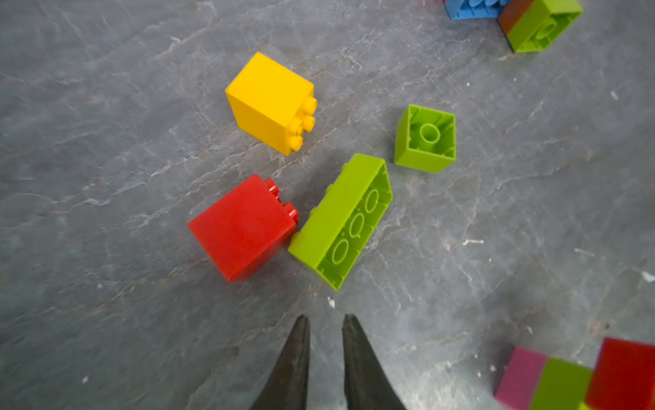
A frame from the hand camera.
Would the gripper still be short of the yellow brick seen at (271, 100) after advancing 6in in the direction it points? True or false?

false

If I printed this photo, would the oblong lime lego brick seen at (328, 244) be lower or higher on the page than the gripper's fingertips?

higher

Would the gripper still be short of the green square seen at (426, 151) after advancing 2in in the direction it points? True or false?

true

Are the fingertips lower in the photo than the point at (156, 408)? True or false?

false

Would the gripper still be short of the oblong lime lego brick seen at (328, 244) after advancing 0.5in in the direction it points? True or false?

true

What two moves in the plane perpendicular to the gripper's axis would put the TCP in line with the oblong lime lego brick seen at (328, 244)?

0.1in right, then 1.0in up

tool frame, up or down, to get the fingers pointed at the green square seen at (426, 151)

up

